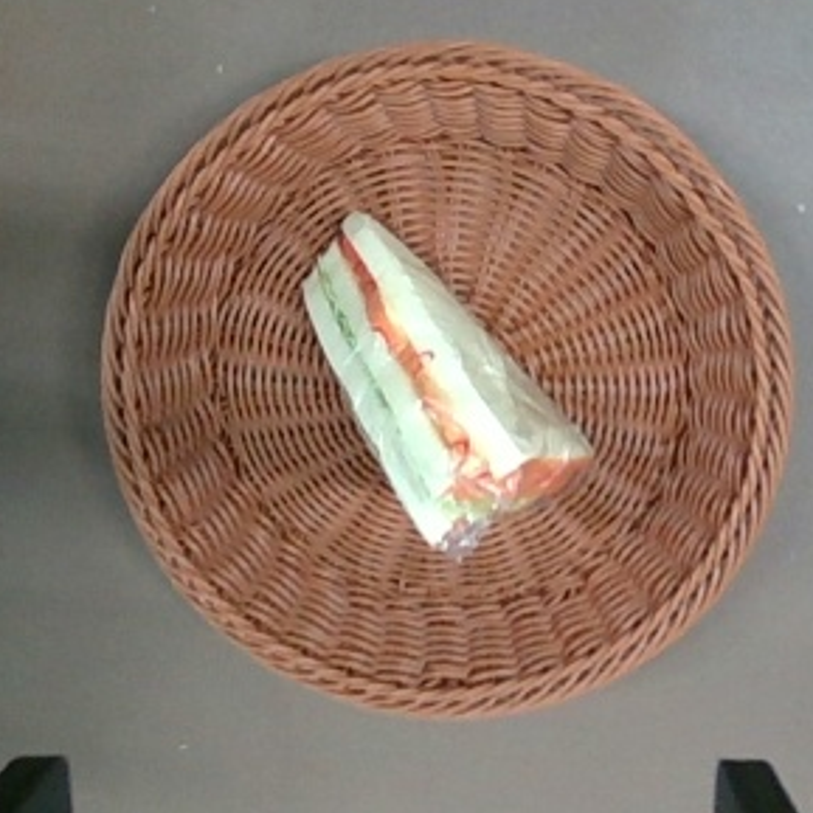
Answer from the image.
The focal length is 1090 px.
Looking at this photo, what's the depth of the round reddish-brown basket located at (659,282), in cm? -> 49 cm
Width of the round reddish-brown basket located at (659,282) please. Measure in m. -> 0.29 m
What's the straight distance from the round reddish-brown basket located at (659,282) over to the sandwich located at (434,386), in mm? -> 134 mm
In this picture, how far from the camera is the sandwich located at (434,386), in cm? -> 41 cm
